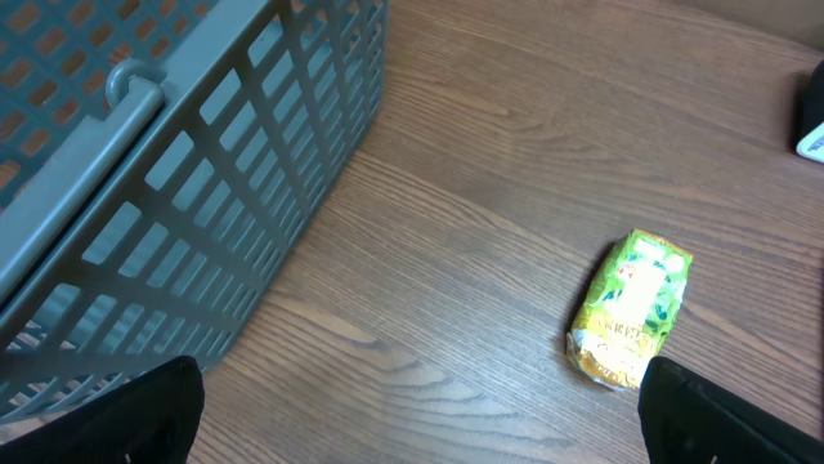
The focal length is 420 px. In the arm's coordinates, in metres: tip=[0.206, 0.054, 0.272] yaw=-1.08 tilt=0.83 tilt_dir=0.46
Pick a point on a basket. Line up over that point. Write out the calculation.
Basket: pixel (152, 223)
Going straight down, the gripper lands at: (402, 393)
Gap right in the image ≈ -0.111 m
Gap up in the image ≈ 0.065 m
Image right, in the arm's axes = (cos(yaw), sin(yaw)) = (cos(-1.08), sin(-1.08)) = (0.471, -0.882)
Image up, in the arm's axes = (-sin(yaw), cos(yaw)) = (0.882, 0.471)
Move = gap right × image right + gap up × image up = -0.111 × (0.471, -0.882) + 0.065 × (0.882, 0.471) = (0.005, 0.129) m
New position = tip + move = (0.206, 0.054) + (0.005, 0.129) = (0.211, 0.183) m
Distance to move = √(0.005² + 0.129²) = 0.129 m
Lined up before the move (within 0.02 m)? 0.129 ≥ 0.02, so no
